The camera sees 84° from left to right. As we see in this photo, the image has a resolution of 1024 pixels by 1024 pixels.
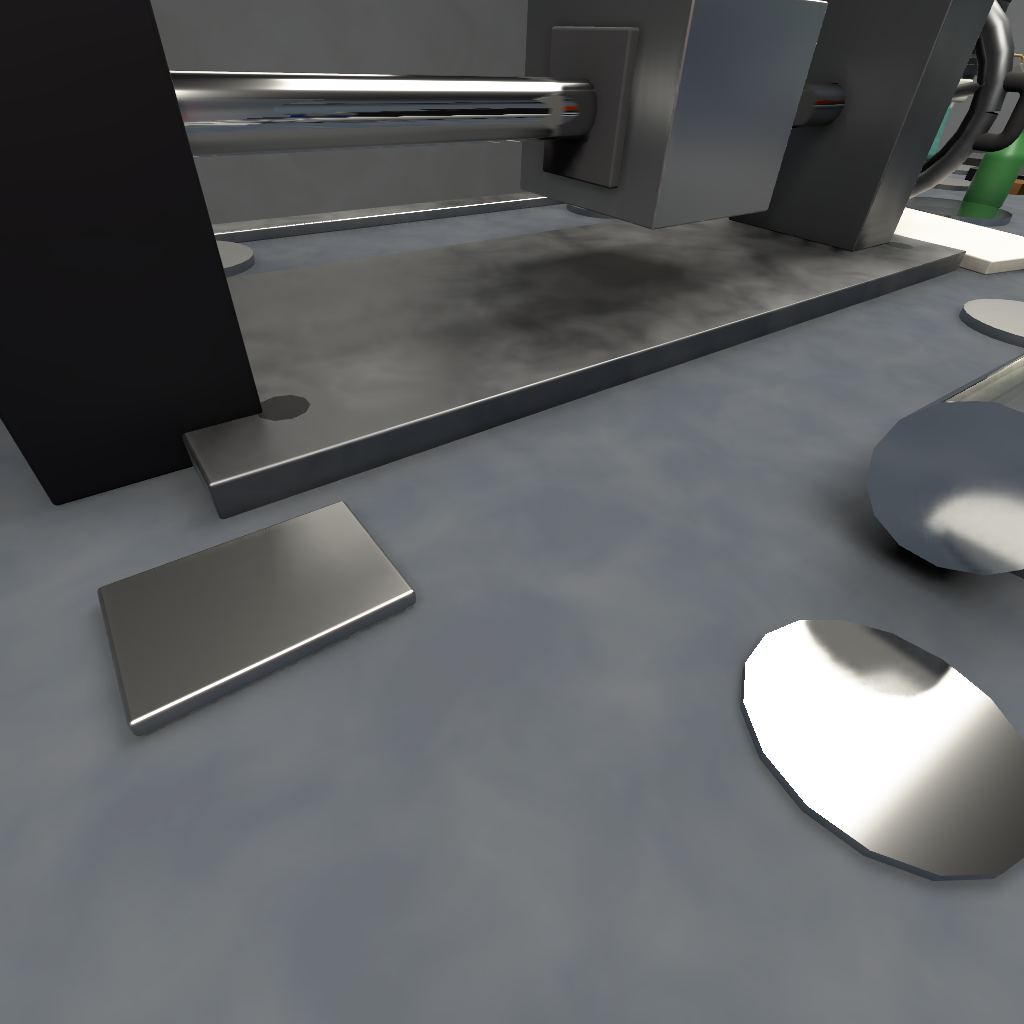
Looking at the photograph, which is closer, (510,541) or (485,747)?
(485,747)

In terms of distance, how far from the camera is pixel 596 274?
19.68 inches

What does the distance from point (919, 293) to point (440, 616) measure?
1.983ft

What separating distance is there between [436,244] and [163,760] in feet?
1.930

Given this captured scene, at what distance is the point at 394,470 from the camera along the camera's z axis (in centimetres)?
29.4

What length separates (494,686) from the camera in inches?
7.77

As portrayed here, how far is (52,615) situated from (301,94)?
276 millimetres

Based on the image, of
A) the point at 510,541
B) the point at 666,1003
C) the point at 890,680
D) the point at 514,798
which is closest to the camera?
the point at 666,1003

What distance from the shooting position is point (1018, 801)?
169 mm

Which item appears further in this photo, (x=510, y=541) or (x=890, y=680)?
(x=510, y=541)

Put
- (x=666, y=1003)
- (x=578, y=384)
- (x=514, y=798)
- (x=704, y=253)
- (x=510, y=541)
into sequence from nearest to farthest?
(x=666, y=1003) → (x=514, y=798) → (x=510, y=541) → (x=578, y=384) → (x=704, y=253)

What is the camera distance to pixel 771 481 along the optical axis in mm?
300

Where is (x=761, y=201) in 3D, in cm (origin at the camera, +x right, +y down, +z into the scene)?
(20.3, -25.2, 45.9)

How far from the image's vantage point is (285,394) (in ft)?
1.021

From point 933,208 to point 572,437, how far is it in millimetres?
892

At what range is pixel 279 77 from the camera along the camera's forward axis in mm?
291

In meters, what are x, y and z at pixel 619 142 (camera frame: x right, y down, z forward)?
(0.075, -0.259, 0.396)

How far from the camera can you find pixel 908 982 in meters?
0.138

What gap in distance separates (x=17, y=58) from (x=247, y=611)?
19.6 cm

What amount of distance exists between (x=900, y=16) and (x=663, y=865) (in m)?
0.700

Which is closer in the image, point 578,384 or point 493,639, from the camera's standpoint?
point 493,639

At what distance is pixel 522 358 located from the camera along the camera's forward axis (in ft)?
1.178

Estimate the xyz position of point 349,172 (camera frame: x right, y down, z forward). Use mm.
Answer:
(-931, -1946, 3237)
